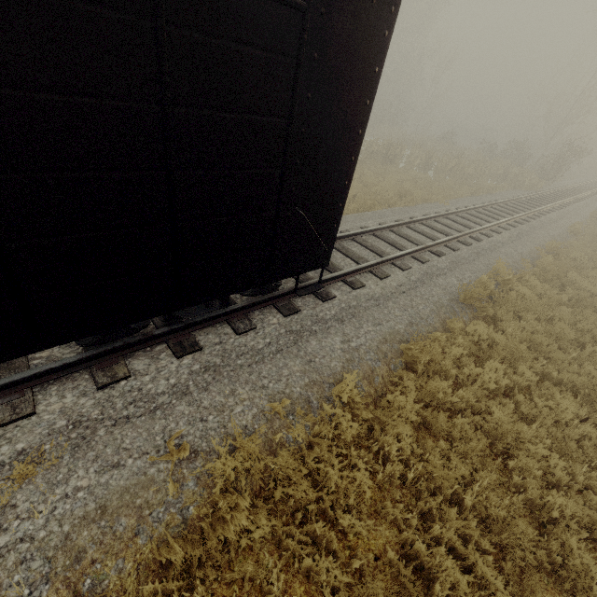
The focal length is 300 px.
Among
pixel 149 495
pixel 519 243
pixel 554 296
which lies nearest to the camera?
pixel 149 495

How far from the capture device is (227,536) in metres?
3.40

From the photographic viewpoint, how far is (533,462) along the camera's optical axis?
452 centimetres

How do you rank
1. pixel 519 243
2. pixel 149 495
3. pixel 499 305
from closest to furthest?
1. pixel 149 495
2. pixel 499 305
3. pixel 519 243

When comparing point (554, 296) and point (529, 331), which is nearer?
point (529, 331)

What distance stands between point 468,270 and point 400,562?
27.5 feet

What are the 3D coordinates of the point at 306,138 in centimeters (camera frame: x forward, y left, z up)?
(351, -9, 188)

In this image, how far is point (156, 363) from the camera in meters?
4.39

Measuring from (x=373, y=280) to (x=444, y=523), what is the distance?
4984 millimetres

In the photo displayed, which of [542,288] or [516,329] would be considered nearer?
[516,329]

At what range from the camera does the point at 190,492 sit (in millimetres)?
3453

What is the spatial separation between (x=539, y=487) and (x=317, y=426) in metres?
3.39

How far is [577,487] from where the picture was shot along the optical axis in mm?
4348

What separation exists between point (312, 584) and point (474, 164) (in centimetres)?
2847

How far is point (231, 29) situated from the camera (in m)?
2.45

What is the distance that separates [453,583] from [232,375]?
3629 millimetres

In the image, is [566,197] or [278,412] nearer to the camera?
[278,412]

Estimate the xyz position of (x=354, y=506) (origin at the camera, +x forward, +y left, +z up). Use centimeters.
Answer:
(376, -70, -263)

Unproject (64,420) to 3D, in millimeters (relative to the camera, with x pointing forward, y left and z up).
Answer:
(3553, 2781, -1449)

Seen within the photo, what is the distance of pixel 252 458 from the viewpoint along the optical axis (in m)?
3.54

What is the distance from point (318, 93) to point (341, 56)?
1.43ft

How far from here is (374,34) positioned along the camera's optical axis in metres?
3.32

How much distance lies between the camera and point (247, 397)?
173 inches
